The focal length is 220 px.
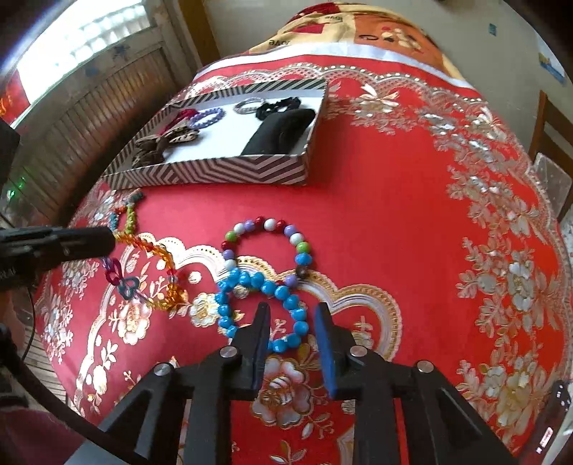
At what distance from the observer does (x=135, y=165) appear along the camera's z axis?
0.845 ft

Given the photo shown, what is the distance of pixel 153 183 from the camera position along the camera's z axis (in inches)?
9.35

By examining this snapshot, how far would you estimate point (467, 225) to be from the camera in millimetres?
153

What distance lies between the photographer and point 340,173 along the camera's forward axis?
0.201m

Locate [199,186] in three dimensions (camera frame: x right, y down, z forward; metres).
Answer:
(-0.100, -0.075, 0.226)

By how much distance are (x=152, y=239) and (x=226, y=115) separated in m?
0.245

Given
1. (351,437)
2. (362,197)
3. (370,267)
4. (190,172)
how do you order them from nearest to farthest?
(351,437)
(370,267)
(362,197)
(190,172)

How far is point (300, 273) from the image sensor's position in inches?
6.07

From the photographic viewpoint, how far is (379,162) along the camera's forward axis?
0.667 ft

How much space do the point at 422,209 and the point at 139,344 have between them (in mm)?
277

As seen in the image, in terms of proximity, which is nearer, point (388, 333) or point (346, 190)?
point (388, 333)

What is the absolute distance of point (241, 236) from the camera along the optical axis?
182 mm

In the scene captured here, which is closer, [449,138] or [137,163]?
[449,138]

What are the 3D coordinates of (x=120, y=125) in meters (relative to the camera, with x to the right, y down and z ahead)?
(-0.490, -0.376, 0.419)

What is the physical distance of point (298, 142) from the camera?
228mm

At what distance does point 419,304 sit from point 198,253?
0.595 ft

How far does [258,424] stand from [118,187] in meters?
0.363
